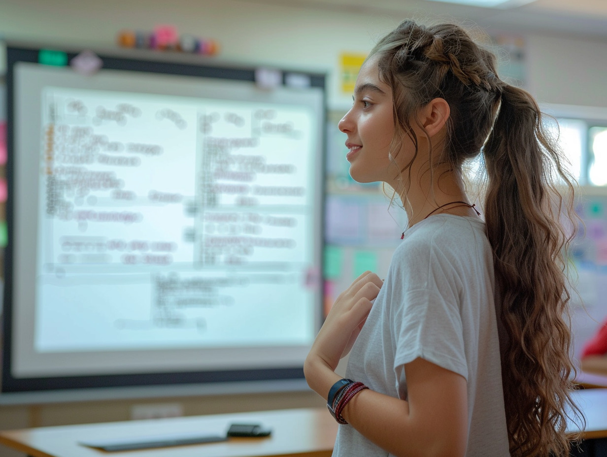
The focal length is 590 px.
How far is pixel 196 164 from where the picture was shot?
10.3 ft

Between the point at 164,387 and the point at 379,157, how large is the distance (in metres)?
2.37

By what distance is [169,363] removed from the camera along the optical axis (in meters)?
3.08

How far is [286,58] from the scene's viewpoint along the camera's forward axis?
10.9ft

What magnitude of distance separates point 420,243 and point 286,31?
8.82 ft

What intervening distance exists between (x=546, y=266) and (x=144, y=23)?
263cm

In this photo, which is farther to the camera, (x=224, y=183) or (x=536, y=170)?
(x=224, y=183)

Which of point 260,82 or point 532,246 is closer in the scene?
point 532,246

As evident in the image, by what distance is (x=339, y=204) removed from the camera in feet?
11.4

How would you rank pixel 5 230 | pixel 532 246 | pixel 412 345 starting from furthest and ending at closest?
1. pixel 5 230
2. pixel 532 246
3. pixel 412 345

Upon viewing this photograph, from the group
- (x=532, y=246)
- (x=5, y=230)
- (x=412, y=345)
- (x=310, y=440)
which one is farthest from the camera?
(x=5, y=230)

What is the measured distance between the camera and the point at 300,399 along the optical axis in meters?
3.25

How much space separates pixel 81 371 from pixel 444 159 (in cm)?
246

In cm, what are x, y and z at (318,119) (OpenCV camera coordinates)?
(9, -62, 337)

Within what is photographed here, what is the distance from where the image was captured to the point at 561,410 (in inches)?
48.0

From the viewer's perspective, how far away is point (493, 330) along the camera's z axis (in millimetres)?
991

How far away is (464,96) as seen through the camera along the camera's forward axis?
40.9 inches

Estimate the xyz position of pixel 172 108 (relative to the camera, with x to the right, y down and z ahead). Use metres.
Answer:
(-0.68, -0.63, 3.11)

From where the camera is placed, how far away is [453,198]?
1.04 meters

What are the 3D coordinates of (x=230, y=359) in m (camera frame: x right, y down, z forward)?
(-0.39, 0.70, 3.19)

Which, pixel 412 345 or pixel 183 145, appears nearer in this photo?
pixel 412 345

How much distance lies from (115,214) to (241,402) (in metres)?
1.18

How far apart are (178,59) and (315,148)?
0.88m
